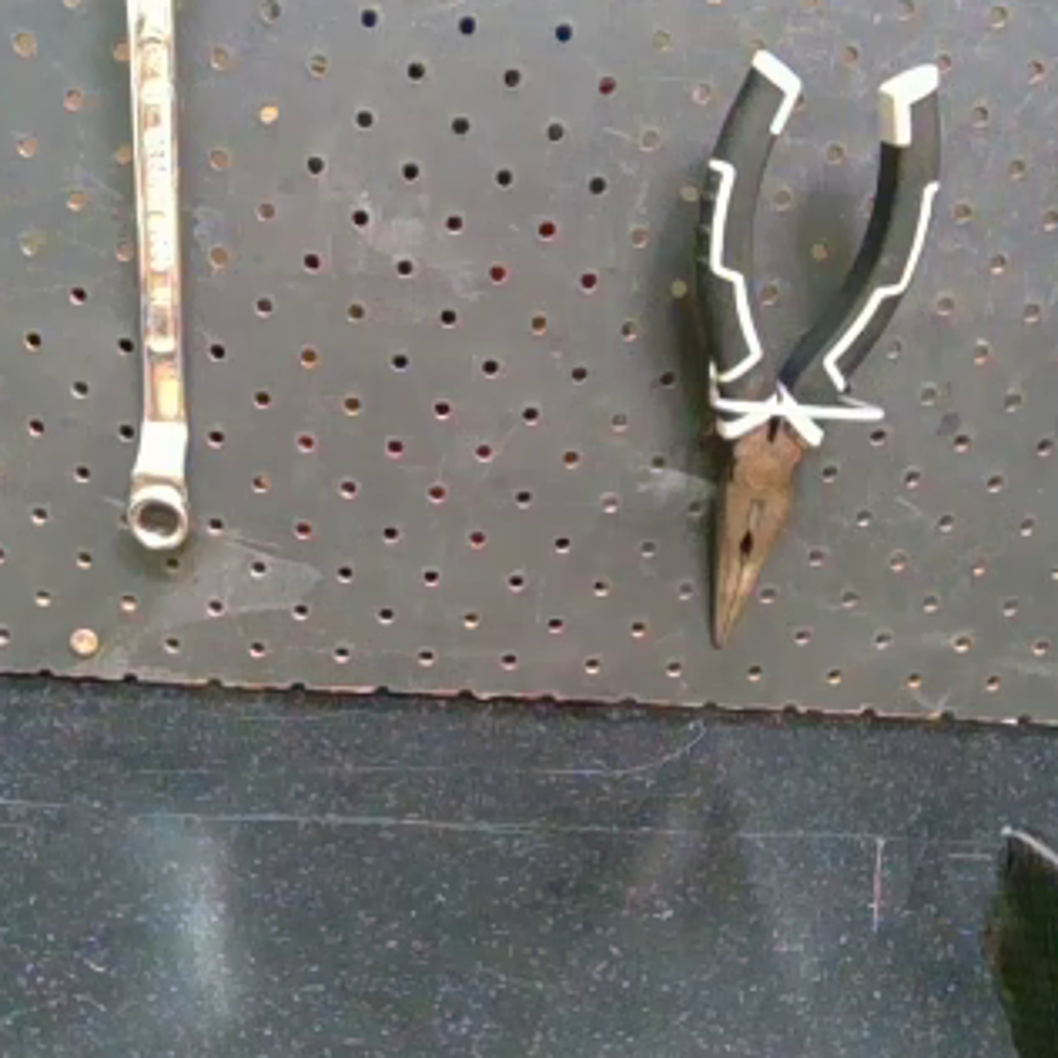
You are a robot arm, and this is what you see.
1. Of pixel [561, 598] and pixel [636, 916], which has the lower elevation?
pixel [636, 916]
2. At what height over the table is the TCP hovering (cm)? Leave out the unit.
14.7
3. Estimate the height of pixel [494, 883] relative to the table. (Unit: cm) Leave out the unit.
0.0
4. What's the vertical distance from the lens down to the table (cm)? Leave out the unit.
22.7
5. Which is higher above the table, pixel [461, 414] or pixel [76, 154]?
pixel [76, 154]
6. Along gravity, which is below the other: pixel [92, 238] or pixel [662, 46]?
pixel [92, 238]
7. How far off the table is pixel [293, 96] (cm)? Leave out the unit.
16.8
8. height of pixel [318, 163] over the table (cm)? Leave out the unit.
15.2
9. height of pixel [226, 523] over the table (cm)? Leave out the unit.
5.2
